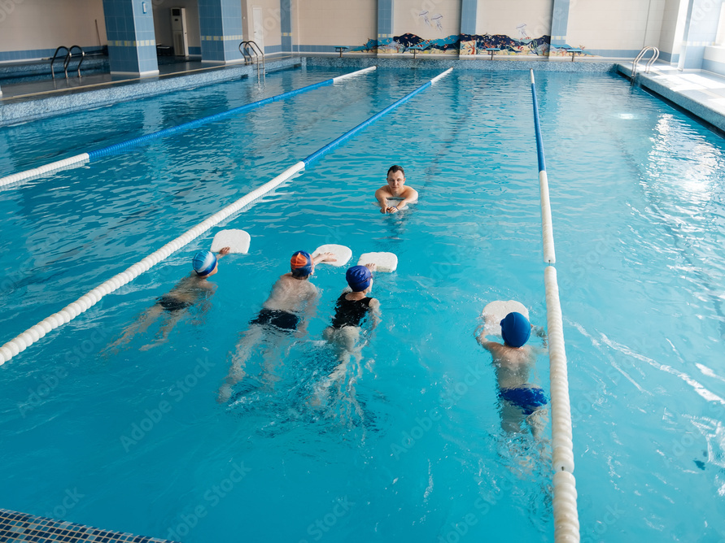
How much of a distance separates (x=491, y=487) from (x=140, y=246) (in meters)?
3.59

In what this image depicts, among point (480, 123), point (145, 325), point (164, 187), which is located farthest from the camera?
point (480, 123)

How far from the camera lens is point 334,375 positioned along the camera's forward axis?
3138 mm

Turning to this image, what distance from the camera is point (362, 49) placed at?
21.9m

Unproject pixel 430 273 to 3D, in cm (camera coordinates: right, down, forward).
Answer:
(52, 2, 443)

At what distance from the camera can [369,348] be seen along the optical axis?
11.3 feet

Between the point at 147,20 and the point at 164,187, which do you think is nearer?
the point at 164,187

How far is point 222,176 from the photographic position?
6.83m

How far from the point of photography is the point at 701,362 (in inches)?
129

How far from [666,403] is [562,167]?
4766 millimetres

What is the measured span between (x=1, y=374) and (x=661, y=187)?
6.42 metres

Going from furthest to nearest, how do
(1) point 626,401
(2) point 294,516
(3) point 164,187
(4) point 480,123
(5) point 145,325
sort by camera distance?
(4) point 480,123 → (3) point 164,187 → (5) point 145,325 → (1) point 626,401 → (2) point 294,516

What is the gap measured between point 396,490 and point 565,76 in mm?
17840

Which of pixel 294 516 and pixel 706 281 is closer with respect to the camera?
pixel 294 516

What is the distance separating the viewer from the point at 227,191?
628 centimetres

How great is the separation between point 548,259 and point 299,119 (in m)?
7.12

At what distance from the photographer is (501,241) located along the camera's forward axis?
494cm

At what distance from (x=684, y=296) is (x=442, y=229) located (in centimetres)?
207

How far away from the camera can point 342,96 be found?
13.1 metres

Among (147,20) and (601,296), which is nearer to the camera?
(601,296)

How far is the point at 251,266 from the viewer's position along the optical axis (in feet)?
15.0

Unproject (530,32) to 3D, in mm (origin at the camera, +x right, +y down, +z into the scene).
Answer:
(5951, -8504, 20342)

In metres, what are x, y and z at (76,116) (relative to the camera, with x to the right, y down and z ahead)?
(-5.06, -2.75, 10.32)
